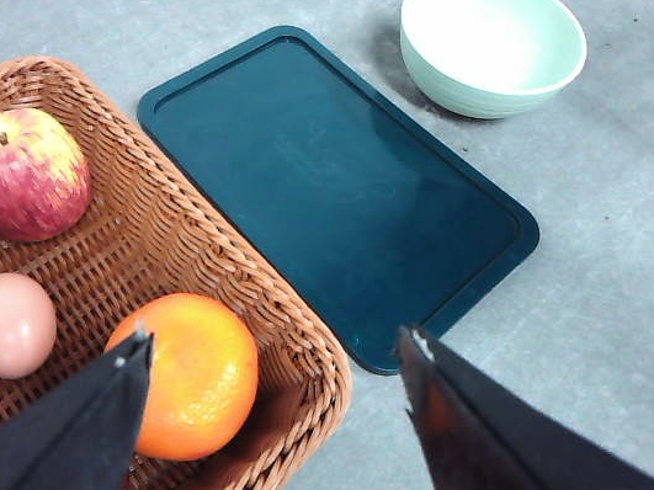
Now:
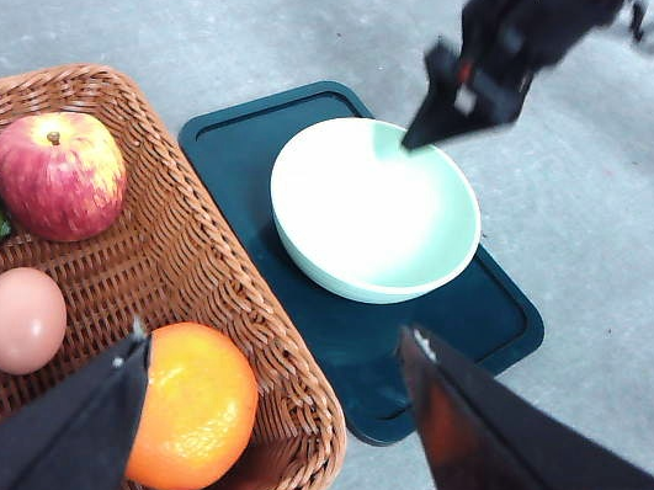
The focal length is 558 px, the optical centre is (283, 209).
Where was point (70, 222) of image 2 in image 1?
[38, 219]
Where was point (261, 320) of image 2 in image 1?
[247, 277]
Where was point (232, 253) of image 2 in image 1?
[205, 217]
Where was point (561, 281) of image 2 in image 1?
[549, 178]
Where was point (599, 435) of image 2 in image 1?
[611, 321]
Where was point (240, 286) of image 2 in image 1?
[220, 248]
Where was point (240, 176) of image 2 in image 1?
[207, 141]
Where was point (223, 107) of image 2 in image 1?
[177, 74]
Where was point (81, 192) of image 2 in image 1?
[41, 187]
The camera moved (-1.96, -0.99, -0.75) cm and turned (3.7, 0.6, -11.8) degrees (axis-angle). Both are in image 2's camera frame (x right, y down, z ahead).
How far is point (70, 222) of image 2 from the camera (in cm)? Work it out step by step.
Match in image 1: (38, 219)
Lens distortion: small
Corrected for the turn = (38, 219) rotated by (-3.7, -0.6, 11.8) degrees = (30, 204)
Shift in x = 30 - 70 = -40 px
Pixels from centre = 30 - 283 = -253 px
Depth = (focal length · move right - pixels from centre · move ahead) / shift = (558 · (-1.96) - (-253) · (-0.75)) / (-40) = (-1093.68 - 189.75) / (-40) = -1283.43 / (-40) = 32.1 cm
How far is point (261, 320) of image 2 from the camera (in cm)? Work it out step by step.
Match in image 1: (247, 277)
Lens distortion: small
Corrected for the turn = (247, 277) rotated by (-3.7, -0.6, 11.8) degrees = (224, 304)
Shift in x = 224 - 261 = -37 px
Pixels from centre = 224 - 283 = -59 px
Depth = (focal length · move right - pixels from centre · move ahead) / shift = (558 · (-1.96) - (-59) · (-0.75)) / (-37) = (-1093.68 - 44.25) / (-37) = -1137.93 / (-37) = 30.8 cm
